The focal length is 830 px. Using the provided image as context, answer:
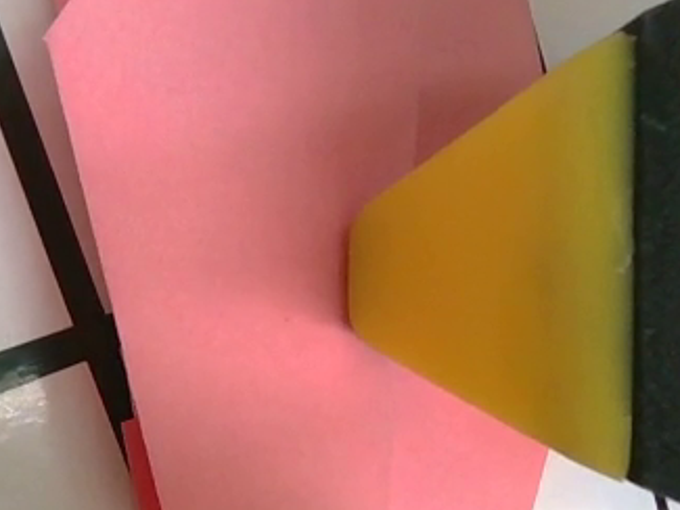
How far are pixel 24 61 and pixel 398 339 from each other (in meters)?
0.050

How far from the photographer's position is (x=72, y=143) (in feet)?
0.310

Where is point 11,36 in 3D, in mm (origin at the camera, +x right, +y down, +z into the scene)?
(-35, -23, 92)

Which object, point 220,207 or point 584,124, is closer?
point 584,124

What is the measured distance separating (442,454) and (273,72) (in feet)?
0.190

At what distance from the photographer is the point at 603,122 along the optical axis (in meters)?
0.065

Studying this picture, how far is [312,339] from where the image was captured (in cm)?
10.3

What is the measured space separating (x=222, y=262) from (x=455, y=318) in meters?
0.031

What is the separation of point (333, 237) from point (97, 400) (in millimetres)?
36

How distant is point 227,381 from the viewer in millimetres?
94

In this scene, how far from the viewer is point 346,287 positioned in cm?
10.8

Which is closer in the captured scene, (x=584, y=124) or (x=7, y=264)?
(x=584, y=124)

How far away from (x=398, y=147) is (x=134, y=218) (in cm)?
4.6

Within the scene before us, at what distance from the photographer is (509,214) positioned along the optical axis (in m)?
0.071

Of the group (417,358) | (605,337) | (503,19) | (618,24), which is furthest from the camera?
(618,24)

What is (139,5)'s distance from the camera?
0.315ft

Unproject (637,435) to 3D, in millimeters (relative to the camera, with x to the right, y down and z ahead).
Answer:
(24, 14, 64)

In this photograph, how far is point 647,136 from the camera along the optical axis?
0.211 ft

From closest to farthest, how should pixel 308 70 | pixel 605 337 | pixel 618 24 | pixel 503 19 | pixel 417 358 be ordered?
pixel 605 337 → pixel 417 358 → pixel 308 70 → pixel 503 19 → pixel 618 24

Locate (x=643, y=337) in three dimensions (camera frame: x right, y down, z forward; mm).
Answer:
(24, 6, 63)

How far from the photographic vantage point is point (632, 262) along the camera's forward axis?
2.53 inches
